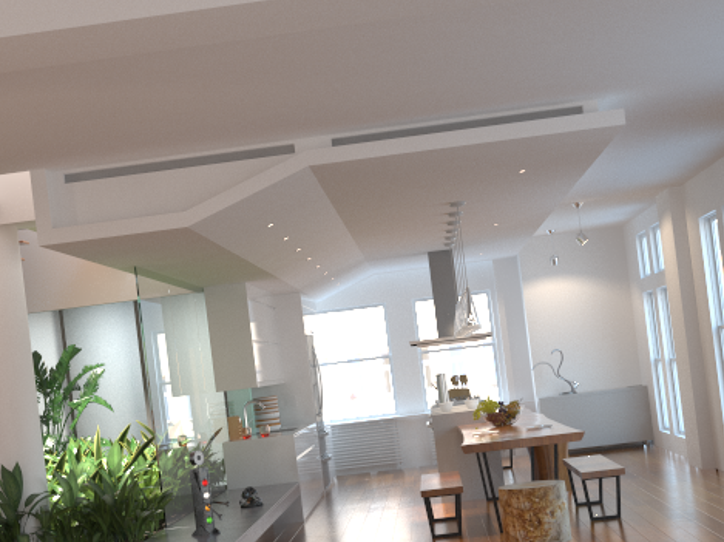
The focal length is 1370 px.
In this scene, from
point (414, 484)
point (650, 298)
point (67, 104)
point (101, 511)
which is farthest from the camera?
point (650, 298)

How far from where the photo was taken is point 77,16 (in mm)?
4767

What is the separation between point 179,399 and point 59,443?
200 centimetres

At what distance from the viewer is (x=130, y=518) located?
8.75 metres

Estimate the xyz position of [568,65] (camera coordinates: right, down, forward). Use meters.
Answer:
(1.02, -1.01, 6.89)

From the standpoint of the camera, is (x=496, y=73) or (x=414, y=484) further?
(x=414, y=484)

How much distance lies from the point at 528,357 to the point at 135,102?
11627 mm

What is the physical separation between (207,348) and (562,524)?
4.43 m

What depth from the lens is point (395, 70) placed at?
256 inches

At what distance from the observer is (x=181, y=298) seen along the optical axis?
11514mm

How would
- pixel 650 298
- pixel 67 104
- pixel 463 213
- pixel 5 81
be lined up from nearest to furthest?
1. pixel 5 81
2. pixel 67 104
3. pixel 463 213
4. pixel 650 298

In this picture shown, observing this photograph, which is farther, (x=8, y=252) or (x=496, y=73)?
(x=8, y=252)

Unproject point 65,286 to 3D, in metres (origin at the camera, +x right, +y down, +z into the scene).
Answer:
(-2.91, 0.15, 13.37)

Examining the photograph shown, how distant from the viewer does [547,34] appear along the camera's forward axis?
6.16 m

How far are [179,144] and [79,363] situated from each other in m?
6.18

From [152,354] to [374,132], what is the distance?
2911mm

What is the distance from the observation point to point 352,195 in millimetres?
9431

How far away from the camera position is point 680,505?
414 inches

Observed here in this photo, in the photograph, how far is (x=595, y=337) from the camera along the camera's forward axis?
671 inches

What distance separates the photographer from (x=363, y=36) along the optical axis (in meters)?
5.76

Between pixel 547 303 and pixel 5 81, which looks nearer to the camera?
pixel 5 81

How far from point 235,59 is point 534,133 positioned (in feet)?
8.08

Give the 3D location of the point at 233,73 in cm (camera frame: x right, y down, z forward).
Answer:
(-57, -87, 613)
